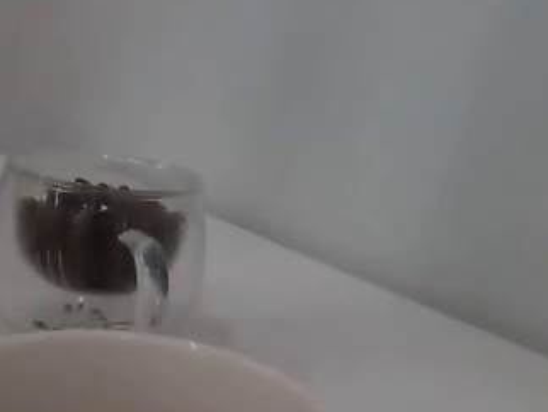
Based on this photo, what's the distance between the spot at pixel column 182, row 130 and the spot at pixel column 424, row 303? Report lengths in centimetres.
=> around 22.9 centimetres
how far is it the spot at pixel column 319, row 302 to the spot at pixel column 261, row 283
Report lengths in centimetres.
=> around 4.0 centimetres
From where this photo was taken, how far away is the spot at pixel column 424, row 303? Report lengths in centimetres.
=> around 60.6 centimetres
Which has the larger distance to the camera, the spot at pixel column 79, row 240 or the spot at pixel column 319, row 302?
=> the spot at pixel column 319, row 302
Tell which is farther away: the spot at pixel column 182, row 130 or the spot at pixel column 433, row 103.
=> the spot at pixel column 182, row 130
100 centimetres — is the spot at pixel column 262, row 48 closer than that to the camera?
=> yes
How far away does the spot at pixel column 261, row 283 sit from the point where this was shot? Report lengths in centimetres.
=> around 59.6 centimetres
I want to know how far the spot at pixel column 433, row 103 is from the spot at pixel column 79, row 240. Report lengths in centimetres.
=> around 23.7 centimetres
